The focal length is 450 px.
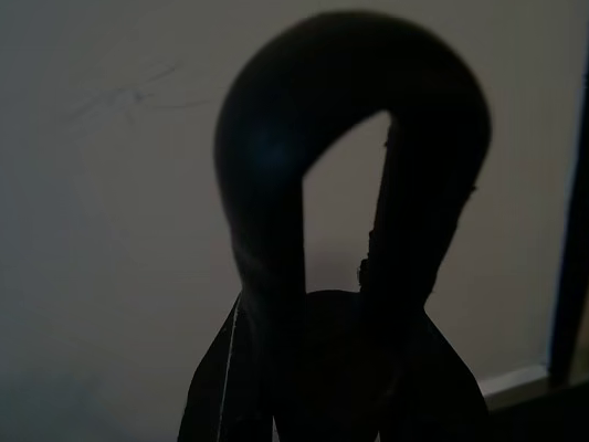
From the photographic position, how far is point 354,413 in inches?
2.70

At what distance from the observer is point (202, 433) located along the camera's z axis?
0.213ft

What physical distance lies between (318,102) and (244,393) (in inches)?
1.87

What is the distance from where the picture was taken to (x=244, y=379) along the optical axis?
0.234 ft

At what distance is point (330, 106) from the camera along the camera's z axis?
44 mm

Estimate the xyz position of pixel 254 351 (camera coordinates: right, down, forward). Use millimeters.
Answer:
(-7, 22, 76)

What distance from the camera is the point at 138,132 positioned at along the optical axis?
0.260m

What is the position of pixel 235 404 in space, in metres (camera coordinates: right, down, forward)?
(-0.009, 0.028, 0.068)

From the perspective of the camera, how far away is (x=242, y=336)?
0.079 metres

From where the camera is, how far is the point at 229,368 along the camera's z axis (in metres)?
0.073

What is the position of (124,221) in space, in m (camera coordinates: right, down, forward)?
(-0.119, 0.000, 0.305)

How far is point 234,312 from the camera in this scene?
8.5 cm

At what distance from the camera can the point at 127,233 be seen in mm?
312
